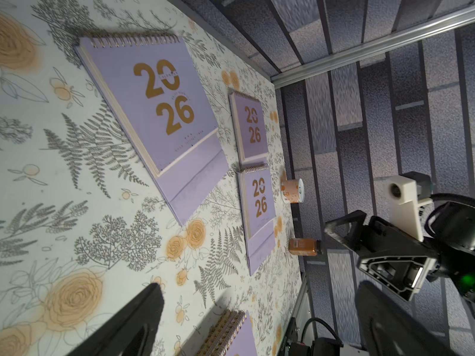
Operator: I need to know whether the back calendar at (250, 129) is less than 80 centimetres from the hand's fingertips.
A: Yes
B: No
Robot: A
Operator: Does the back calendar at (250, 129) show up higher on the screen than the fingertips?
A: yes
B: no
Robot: A
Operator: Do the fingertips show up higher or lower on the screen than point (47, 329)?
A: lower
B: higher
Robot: B
